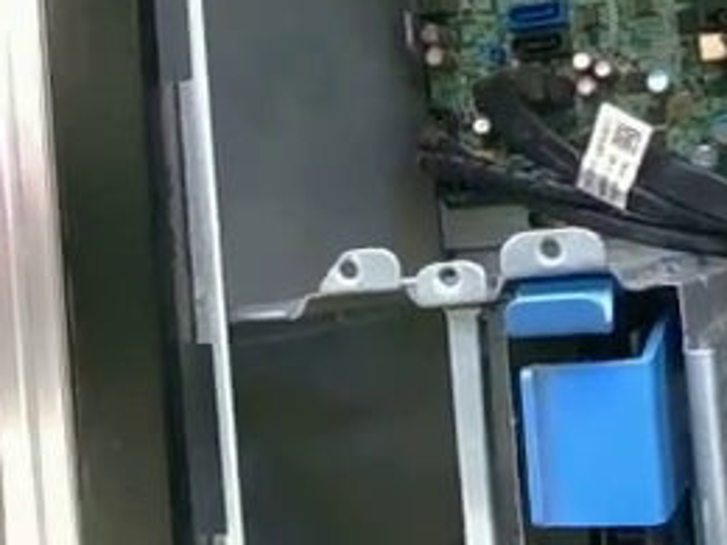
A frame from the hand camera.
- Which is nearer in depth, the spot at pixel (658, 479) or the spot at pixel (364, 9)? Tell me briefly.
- Should be the spot at pixel (658, 479).
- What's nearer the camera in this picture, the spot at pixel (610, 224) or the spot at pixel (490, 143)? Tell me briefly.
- the spot at pixel (610, 224)
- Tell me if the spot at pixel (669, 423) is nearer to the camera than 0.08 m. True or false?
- false
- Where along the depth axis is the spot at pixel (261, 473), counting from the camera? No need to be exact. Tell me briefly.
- Maybe 0.25 m.
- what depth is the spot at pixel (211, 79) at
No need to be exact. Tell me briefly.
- It's 0.19 m away.
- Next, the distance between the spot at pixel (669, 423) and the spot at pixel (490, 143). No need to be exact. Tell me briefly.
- approx 0.15 m
